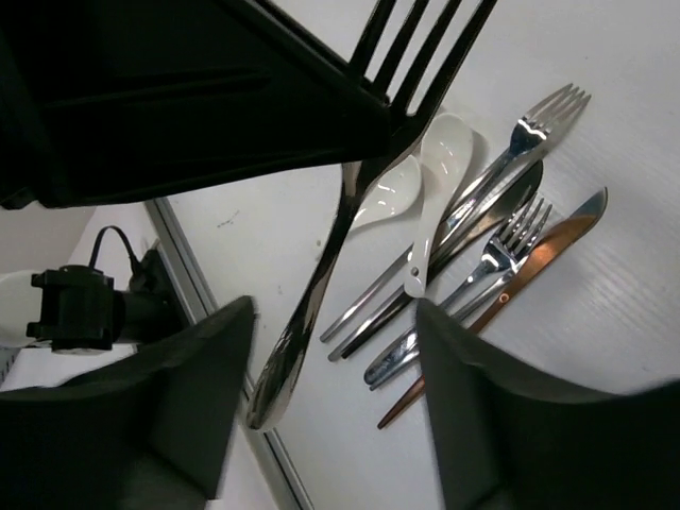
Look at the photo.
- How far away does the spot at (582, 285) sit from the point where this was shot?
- It's 25.4 centimeters away.
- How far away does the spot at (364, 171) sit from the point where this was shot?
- It's 12.6 centimeters away.
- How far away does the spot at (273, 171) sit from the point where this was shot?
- It's 10.8 centimeters away.
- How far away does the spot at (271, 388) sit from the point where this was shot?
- It's 15.8 centimeters away.
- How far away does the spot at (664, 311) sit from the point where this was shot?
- It's 22.8 centimeters away.
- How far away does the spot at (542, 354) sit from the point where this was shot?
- It's 26.1 centimeters away.
